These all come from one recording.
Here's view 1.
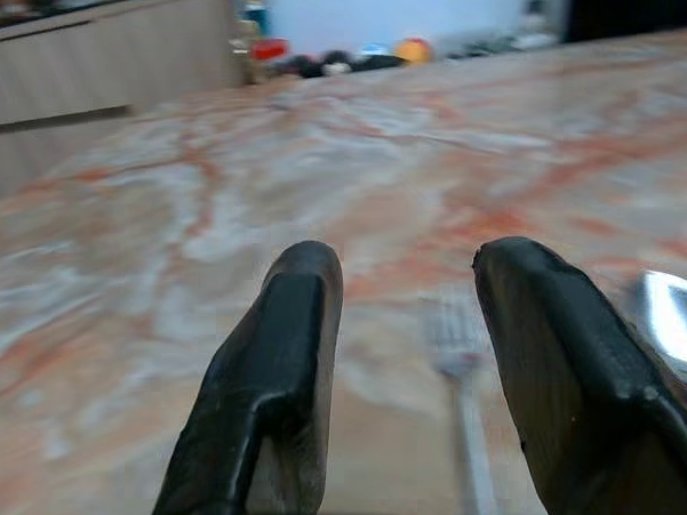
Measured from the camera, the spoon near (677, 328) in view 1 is 18.5 centimeters away.
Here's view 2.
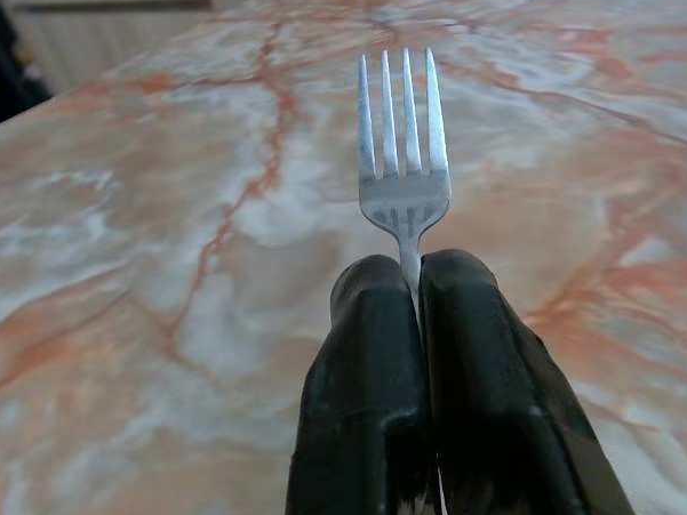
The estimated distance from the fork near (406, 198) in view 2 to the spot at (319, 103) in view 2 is 27.9 centimeters.
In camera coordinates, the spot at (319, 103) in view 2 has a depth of 37.3 centimeters.
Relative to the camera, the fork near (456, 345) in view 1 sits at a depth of 21.9 centimeters.
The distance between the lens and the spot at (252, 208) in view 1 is 38.9 centimeters.
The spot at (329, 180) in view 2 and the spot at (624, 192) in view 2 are 16.5 centimeters apart.
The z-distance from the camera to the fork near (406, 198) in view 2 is 11.9 centimeters.
